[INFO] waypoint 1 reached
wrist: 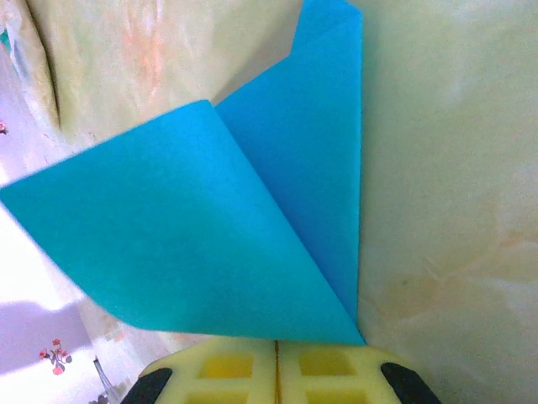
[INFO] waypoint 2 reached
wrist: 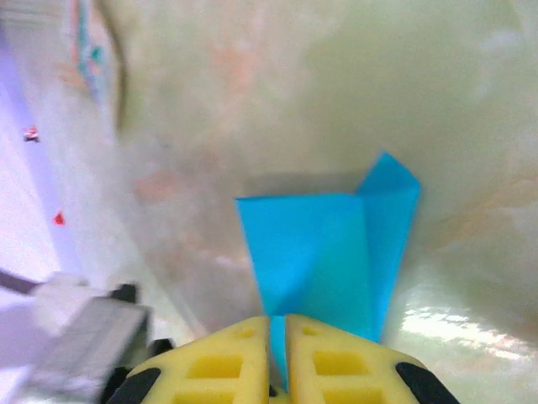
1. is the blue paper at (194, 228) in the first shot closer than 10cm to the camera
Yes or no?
yes
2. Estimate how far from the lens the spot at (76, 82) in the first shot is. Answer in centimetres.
16.7cm
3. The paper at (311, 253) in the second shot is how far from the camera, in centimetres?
11.4cm
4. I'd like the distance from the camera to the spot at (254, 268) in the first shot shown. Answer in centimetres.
6.0cm
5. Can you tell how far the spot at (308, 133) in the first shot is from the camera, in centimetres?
6.0cm
